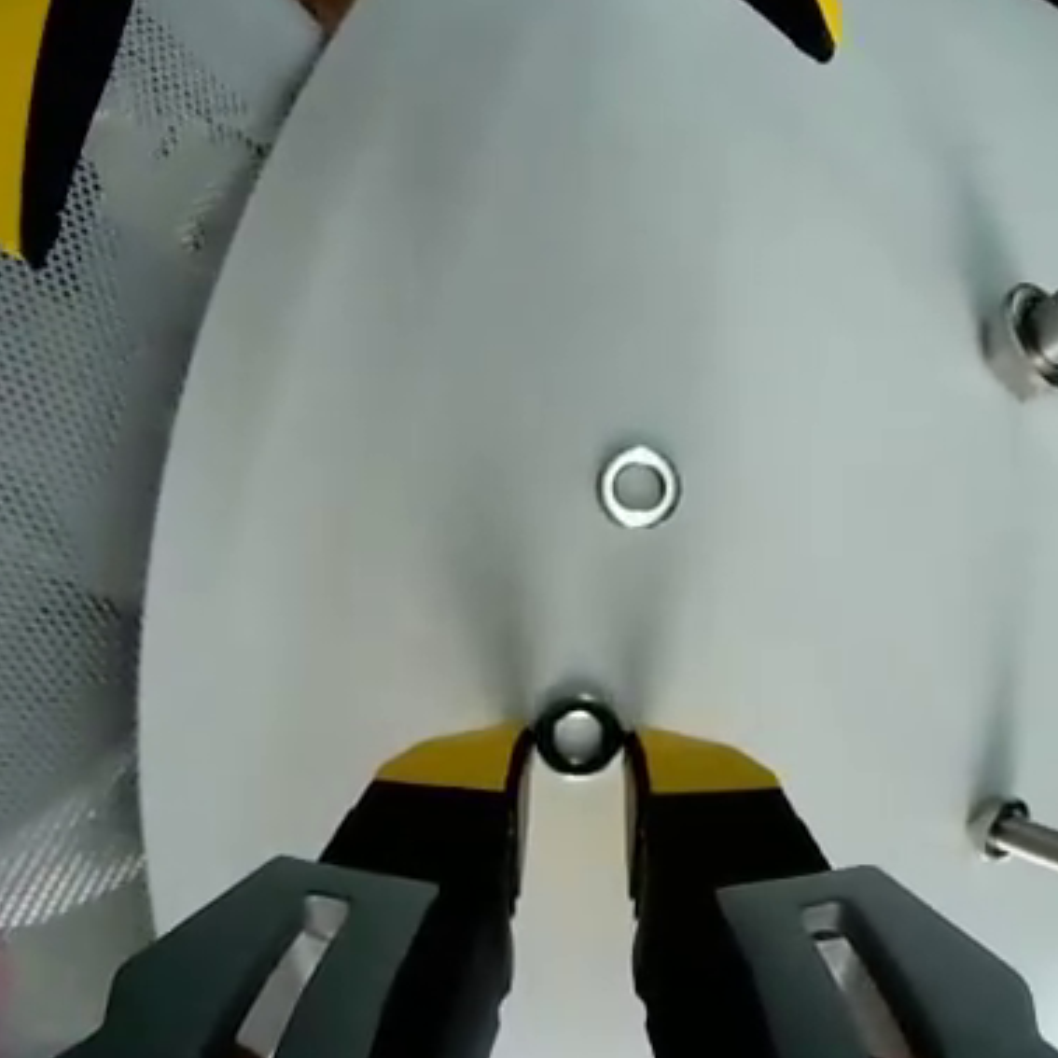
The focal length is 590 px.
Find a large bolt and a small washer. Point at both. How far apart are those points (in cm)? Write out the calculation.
Large bolt: at (1037, 337), depth ≈ 12.4 cm
Small washer: at (636, 463), depth ≈ 13.4 cm
Gap in the image plane ≈ 12.5 cm
Depth gap = 13.4 − 12.4 = 1.0 cm
Straight-line distance = √(gap in the image plane² + depth gap²) = √(12.5² + 1.0²) = 12.5 cm
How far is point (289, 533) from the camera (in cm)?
13.1
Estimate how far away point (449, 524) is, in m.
0.13
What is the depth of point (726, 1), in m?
0.18
